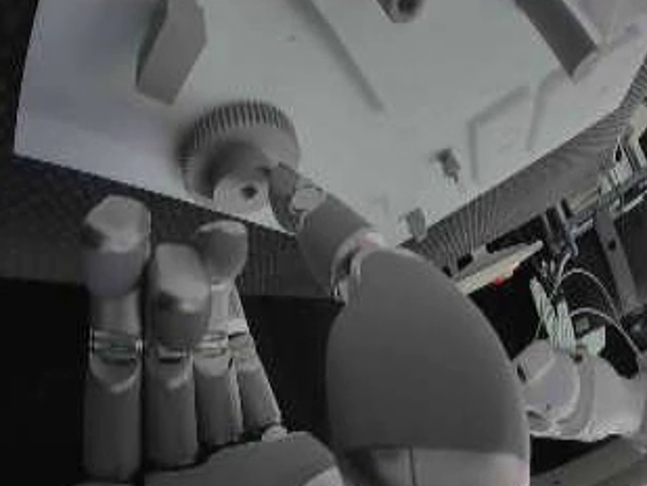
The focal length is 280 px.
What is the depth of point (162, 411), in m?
0.079
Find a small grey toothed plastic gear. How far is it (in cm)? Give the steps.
Location: (227, 158)
Opposite edges: (200, 200), (274, 107)
Apparent size = sqrt((274 - 200)**2 + (200 - 107)**2) = 119 px
Actual size ~ 5.3 cm
Depth = focal length * actual size / apparent size = 280 * 5.3 / 119 = 12.5 cm
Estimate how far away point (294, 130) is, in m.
0.130
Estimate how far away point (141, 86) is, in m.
0.066
